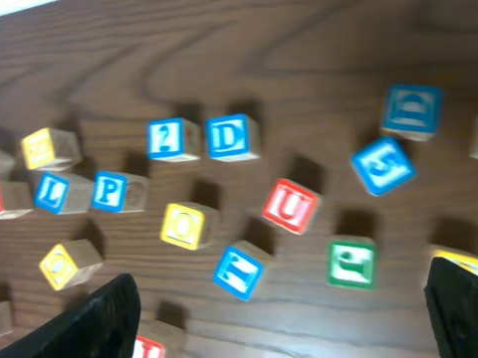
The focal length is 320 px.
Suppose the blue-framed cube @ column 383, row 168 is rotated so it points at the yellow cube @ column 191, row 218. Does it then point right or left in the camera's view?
left
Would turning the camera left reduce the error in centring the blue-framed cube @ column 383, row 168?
no
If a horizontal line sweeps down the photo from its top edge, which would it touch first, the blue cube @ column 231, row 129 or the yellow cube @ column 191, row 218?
the blue cube
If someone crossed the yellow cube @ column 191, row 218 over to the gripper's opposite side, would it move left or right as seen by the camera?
right
